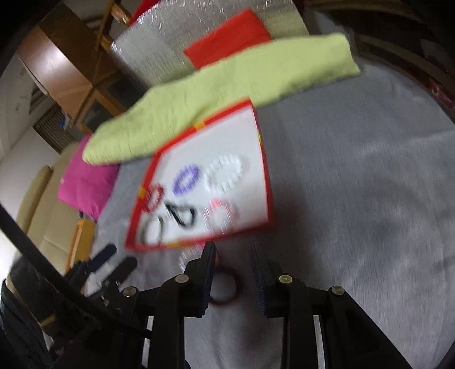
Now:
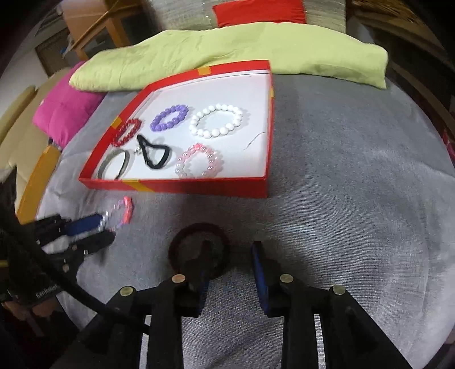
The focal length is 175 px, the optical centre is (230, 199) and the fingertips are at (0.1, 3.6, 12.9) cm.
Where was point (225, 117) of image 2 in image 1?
[230, 169]
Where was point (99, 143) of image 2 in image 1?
[134, 214]
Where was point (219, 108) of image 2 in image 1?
[222, 162]
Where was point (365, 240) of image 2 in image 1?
[367, 240]
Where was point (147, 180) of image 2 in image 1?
[184, 240]
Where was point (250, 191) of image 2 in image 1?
[262, 232]
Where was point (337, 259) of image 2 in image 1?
[344, 265]
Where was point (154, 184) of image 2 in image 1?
[191, 242]
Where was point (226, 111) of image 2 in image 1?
[229, 163]
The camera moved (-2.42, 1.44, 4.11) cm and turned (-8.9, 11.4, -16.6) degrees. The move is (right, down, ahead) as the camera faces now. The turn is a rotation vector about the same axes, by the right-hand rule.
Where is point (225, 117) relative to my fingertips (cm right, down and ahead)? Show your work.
Same point in image 1: (230, 169)
Lens distortion: too large to triangulate
Depth ≈ 20.2 cm
Right of the camera ≈ -0.5 cm
Down from the camera ≈ -10.4 cm
From the fingertips = (right, down, depth) - fingertips = (-0.5, -10.4, 20.2) - (0.1, 3.6, 12.9) = (-0.6, -14.0, 7.3) cm
Between the fingers? no
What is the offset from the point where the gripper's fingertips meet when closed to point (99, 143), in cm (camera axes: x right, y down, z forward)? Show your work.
Same point in image 1: (134, 214)
Lens distortion: too large to triangulate
Depth ≈ 21.9 cm
Right of the camera ≈ -21.5 cm
Down from the camera ≈ -9.4 cm
From the fingertips = (right, down, depth) - fingertips = (-21.5, -9.4, 21.9) - (0.1, 3.6, 12.9) = (-21.6, -13.0, 9.0) cm
Between the fingers? no
